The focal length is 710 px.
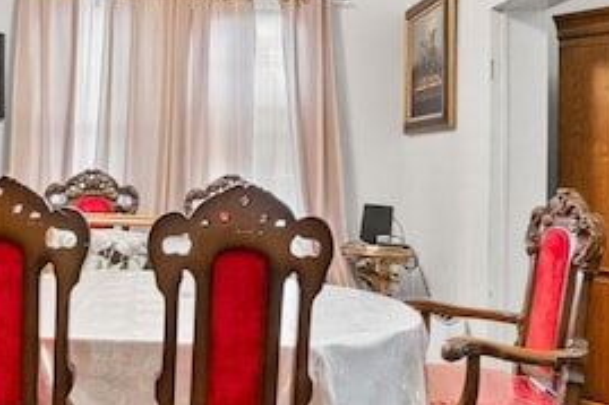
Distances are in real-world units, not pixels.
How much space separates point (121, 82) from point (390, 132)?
5.82 ft

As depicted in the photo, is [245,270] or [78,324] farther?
[78,324]

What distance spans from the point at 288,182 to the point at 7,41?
1.95m

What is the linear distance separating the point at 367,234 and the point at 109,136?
166 cm

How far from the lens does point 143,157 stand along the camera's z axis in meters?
4.25

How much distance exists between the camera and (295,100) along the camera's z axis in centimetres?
445

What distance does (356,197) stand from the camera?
4.71 m

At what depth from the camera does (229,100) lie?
14.3 feet

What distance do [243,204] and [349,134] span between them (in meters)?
3.17

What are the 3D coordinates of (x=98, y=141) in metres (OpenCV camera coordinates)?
(-1.27, -0.38, 4.20)

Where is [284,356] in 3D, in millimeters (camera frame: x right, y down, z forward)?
(-60, 400, 1846)

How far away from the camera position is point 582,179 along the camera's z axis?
372cm

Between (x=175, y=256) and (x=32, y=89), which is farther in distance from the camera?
(x=32, y=89)

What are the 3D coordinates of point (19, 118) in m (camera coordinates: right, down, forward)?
(-1.72, -0.51, 4.06)

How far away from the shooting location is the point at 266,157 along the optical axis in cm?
448

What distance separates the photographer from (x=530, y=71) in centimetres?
367

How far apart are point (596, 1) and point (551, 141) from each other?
1.07 meters

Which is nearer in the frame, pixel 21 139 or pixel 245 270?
pixel 245 270

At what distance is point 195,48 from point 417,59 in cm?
137

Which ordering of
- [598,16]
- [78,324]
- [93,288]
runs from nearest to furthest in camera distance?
[78,324]
[93,288]
[598,16]

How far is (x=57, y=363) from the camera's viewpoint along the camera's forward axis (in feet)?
5.22

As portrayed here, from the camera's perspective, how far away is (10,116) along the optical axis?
413 centimetres

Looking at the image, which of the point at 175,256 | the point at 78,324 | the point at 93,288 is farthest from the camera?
the point at 93,288
